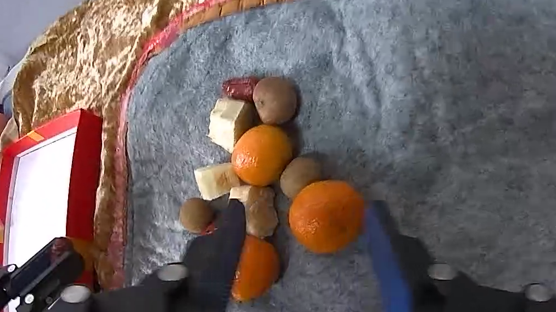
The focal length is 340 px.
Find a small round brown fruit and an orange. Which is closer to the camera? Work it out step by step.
Small round brown fruit: at (273, 94), depth ≈ 17.8 cm
Orange: at (325, 217), depth ≈ 13.9 cm
Depths: 13.9 < 17.8
Closer to the camera: orange
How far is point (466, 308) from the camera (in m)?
0.061
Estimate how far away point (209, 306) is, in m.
0.070
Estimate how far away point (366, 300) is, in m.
0.136
